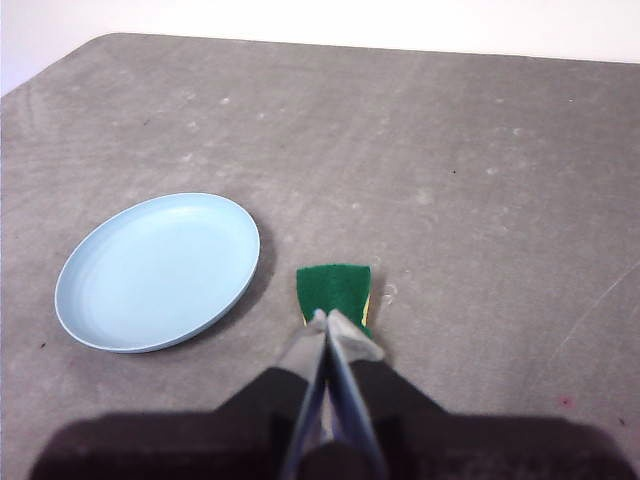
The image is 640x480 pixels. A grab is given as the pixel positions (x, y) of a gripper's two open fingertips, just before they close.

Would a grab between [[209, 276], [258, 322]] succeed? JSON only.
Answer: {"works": true}

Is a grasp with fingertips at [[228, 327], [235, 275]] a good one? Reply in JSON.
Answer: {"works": false, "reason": "finger_hits_object"}

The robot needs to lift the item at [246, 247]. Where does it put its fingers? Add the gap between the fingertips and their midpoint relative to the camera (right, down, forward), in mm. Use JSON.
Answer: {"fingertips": [[150, 313], [168, 365]], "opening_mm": 64, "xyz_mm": [-153, 90, 409]}

